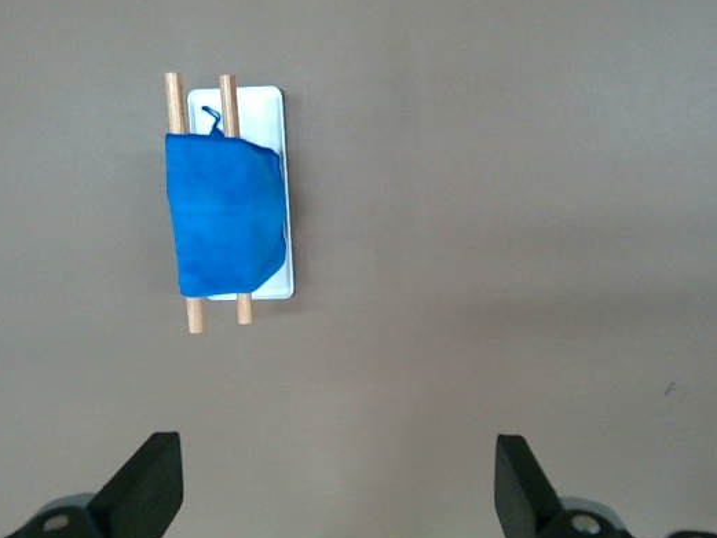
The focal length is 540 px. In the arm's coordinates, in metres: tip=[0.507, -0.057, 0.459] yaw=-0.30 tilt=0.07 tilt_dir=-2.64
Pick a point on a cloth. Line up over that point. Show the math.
Cloth: pixel (225, 187)
Where the gripper would land: (383, 262)
Error right in the picture ≈ -0.142 m
Error up in the picture ≈ 0.090 m
Picture right, in the arm's axes = (cos(yaw), sin(yaw)) = (cos(-0.30), sin(-0.30)) = (0.955, -0.296)
Picture up, in the arm's axes = (-sin(yaw), cos(yaw)) = (0.296, 0.955)
Move = error right × picture right + error up × picture up = -0.142 × (0.955, -0.296) + 0.090 × (0.296, 0.955) = (-0.109, 0.128) m
Target = tip + move = (0.507, -0.057) + (-0.109, 0.128) = (0.398, 0.071) m
Distance to move = √((-0.109)² + 0.128²) = 0.168 m
Lined up before the move (within 0.02 m)? 0.168 ≥ 0.02, so no
